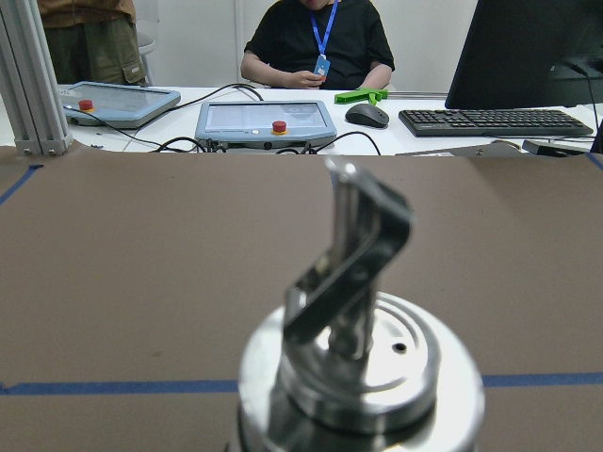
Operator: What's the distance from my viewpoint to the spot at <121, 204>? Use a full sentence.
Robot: Along the camera's viewing axis, the spot at <121, 204> is 0.510 m out.
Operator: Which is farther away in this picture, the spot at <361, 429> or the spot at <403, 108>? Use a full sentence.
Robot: Comparing the spot at <361, 429> with the spot at <403, 108>, the object at greater depth is the spot at <403, 108>.
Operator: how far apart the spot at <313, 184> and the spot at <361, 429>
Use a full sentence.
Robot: The straight-line distance between the spot at <313, 184> and the spot at <361, 429> is 0.441 m.
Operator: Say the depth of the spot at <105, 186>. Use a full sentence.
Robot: As far as I can tell, the spot at <105, 186> is 0.542 m from the camera.
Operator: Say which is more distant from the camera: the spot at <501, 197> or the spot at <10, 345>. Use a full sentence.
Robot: Between the spot at <501, 197> and the spot at <10, 345>, the one lying at greater depth is the spot at <501, 197>.
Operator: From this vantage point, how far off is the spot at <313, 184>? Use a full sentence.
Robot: In this image, the depth of the spot at <313, 184> is roughly 0.573 m.
